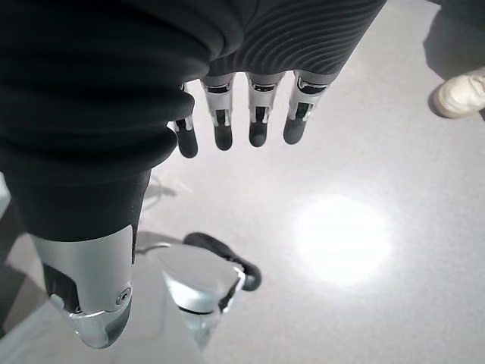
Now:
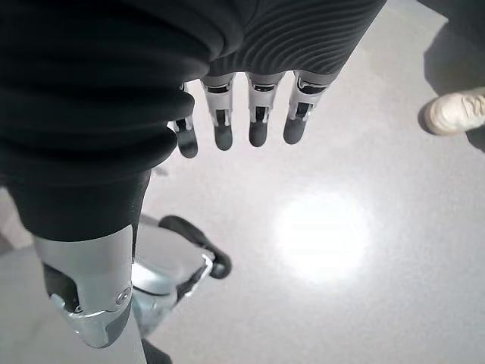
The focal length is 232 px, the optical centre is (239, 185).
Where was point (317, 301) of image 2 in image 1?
[355, 303]
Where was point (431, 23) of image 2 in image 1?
[426, 13]
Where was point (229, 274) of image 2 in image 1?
[260, 285]
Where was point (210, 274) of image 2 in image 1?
[243, 287]
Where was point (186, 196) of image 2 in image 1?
[207, 210]
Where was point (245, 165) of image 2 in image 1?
[261, 173]
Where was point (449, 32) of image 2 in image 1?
[444, 18]
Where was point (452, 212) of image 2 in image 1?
[480, 194]
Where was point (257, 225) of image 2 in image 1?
[281, 232]
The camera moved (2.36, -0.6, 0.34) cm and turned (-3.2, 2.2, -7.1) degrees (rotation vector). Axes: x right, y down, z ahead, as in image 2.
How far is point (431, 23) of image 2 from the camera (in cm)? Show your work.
In image 1: (426, 13)
Lens distortion: small
Corrected for the turn = (426, 13) rotated by (3.2, -2.2, 7.1) degrees = (439, 23)
Parallax in x = 439 - 431 = 8 px, too small to triangulate
Depth by eye ≈ 60.4 cm
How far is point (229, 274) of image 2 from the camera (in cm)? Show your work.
In image 1: (260, 285)
Lens distortion: small
Corrected for the turn = (260, 285) rotated by (3.2, -2.2, 7.1) degrees = (239, 271)
Parallax in x = 239 - 229 = 10 px
Pixels from centre = 239 - 239 = 0 px
Depth = (focal length × move right - pixels from centre × move ahead) / parallax = (232 × 2.36 - 0 × 0.34) / 10 = (547.52 - 0) / 10 = 547.52 / 10 = 54.8 cm
